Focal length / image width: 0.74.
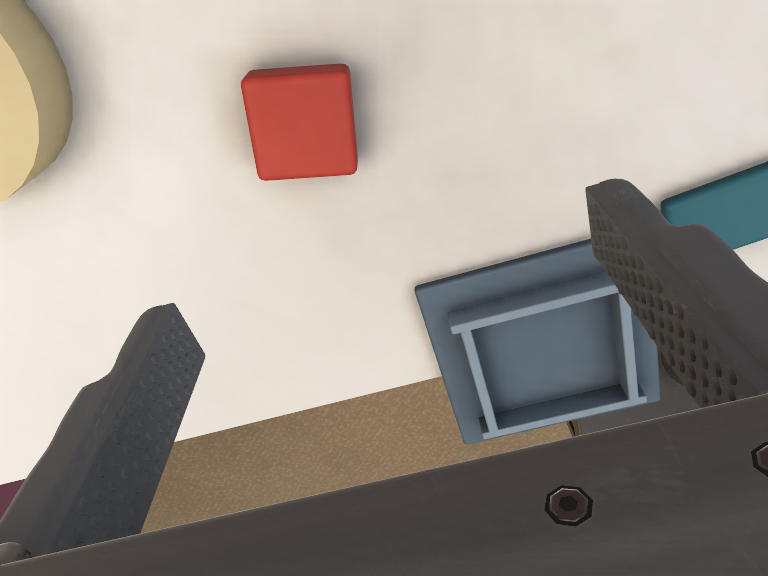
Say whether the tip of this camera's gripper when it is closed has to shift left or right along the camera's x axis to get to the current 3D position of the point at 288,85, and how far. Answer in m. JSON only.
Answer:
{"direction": "left", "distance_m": 0.034}

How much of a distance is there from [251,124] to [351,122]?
0.123ft

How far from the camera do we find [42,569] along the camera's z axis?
73 mm

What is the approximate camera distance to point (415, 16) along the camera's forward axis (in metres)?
0.215

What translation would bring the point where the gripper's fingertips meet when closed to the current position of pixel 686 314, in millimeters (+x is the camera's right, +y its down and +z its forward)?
(52, 7, -57)

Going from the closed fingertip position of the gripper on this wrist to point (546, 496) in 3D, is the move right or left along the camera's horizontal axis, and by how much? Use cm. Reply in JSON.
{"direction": "right", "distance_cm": 1.8}

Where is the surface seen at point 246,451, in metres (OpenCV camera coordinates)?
(-0.327, 0.388, 1.371)

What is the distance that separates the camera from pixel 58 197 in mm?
249

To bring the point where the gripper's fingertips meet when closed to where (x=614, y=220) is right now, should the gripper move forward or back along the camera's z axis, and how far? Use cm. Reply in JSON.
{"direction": "back", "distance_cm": 2.9}

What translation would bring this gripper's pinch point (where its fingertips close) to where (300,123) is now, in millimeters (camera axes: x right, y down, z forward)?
(-30, -59, 62)

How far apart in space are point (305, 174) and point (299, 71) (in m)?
0.038

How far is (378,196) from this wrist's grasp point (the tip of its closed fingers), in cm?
10.5

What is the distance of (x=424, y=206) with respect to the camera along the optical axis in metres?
0.256

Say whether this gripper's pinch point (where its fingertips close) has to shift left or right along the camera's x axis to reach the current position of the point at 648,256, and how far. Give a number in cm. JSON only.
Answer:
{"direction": "right", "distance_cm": 5.2}

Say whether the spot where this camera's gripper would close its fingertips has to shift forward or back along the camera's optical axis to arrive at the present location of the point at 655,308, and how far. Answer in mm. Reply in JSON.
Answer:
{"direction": "back", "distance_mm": 42}

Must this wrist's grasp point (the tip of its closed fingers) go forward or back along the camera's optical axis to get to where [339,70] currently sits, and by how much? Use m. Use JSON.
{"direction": "forward", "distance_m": 0.055}

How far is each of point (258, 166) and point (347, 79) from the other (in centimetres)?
4.8

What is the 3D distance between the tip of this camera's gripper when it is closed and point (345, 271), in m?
0.119

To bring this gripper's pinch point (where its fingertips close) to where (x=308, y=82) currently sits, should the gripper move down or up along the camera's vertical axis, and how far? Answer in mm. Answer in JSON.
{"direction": "up", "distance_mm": 72}

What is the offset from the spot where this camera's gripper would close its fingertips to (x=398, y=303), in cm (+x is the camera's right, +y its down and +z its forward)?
(0.8, 1.0, 12.8)
